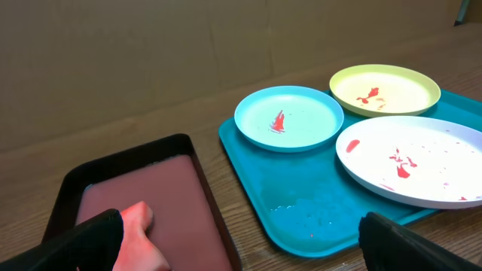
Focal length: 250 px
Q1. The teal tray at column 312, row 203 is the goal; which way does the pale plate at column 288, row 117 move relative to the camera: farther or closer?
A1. closer

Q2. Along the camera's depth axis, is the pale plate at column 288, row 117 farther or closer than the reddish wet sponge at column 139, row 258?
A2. farther

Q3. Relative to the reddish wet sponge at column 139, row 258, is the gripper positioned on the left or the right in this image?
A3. right

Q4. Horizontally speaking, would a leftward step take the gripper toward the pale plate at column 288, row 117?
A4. no

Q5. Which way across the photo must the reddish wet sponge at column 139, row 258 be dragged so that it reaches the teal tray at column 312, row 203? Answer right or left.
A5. right

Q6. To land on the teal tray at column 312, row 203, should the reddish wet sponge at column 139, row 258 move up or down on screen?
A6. up

